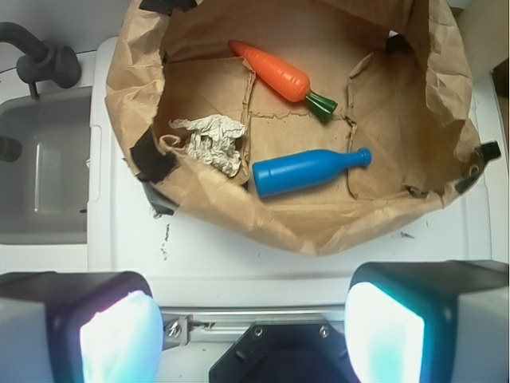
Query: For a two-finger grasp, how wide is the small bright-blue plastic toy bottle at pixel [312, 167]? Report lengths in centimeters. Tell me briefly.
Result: 3.2 centimetres
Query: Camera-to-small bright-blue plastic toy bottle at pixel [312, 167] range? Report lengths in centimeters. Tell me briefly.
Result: Its depth is about 23.8 centimetres.
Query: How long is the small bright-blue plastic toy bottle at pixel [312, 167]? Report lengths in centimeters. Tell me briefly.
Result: 11.0 centimetres end to end.
